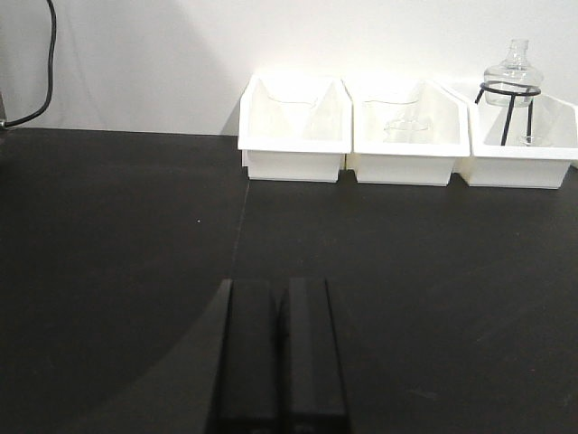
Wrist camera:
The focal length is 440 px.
> For this image, determine the depth of the spot at pixel 23,29.
[A] 761 mm
[B] 1516 mm
A
> Relative to the camera, is the spot at pixel 259,417 farther off than the spot at pixel 23,84?
[A] Yes
[B] No
B
> What is the range offset of the spot at pixel 158,78 behind the spot at pixel 385,163?
[A] 292 mm
[B] 171 mm
B
> Which sits closer to the camera, the spot at pixel 364,301 or the spot at pixel 123,211, in this frame?
[A] the spot at pixel 364,301
[B] the spot at pixel 123,211
A
